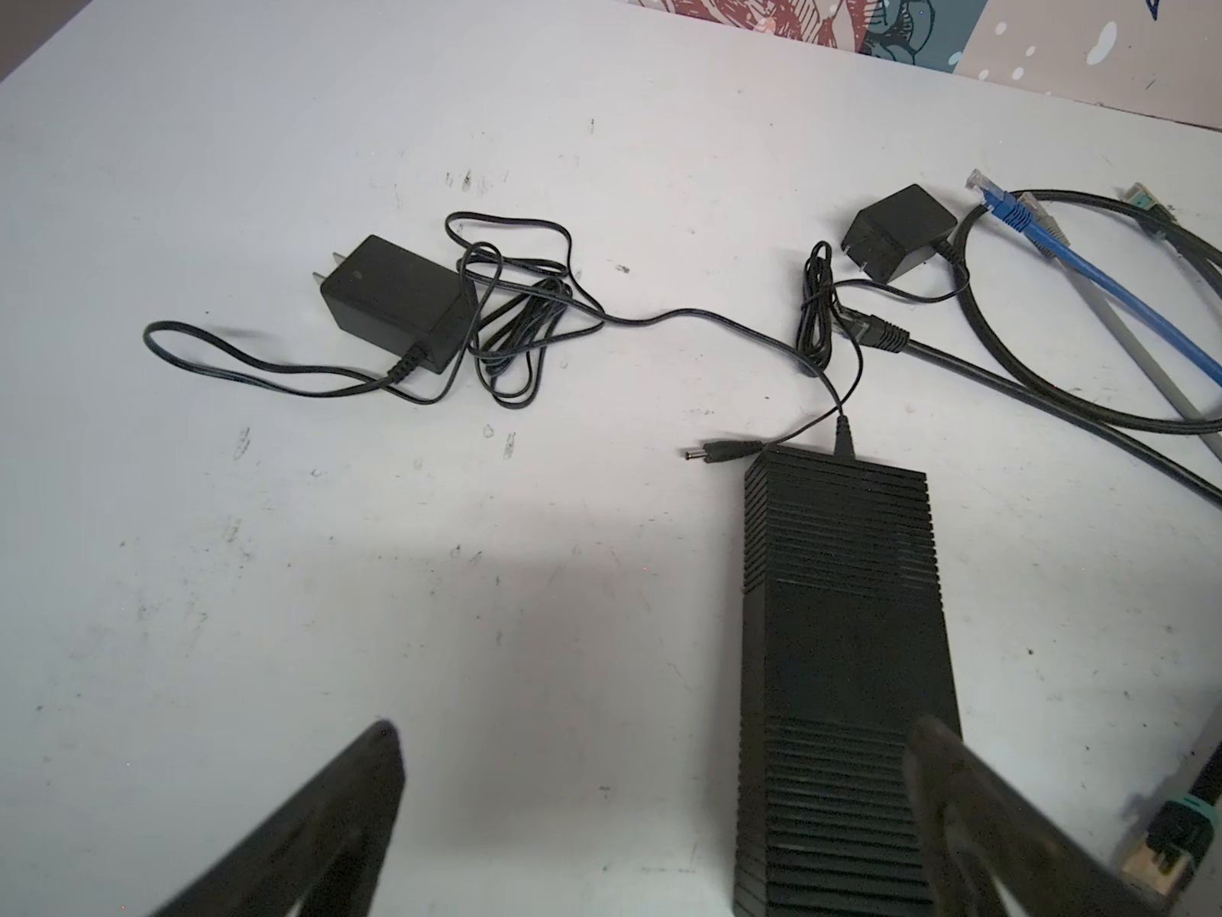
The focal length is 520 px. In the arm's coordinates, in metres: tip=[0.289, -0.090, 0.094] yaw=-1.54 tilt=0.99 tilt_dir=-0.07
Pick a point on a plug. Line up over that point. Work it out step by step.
Plug: pixel (396, 300)
Spot straight below the gripper: (604, 753)
Gap right in the picture ~ -0.090 m
Gap up in the picture ~ 0.149 m
Picture right, in the arm's axes = (cos(yaw), sin(yaw)) = (cos(-1.54), sin(-1.54)) = (0.031, -1.000)
Picture up, in the arm's axes = (-sin(yaw), cos(yaw)) = (1.000, 0.031)
Move = gap right * picture right + gap up * picture up = -0.090 * (0.031, -1.000) + 0.149 * (1.000, 0.031) = (0.146, 0.095) m
Goal = tip + move = (0.289, -0.090) + (0.146, 0.095) = (0.435, 0.005) m
Distance to move = sqrt(0.146**2 + 0.095**2) = 0.174 m
Lined up before the move (within 0.02 m)? 0.174 >= 0.02, so no
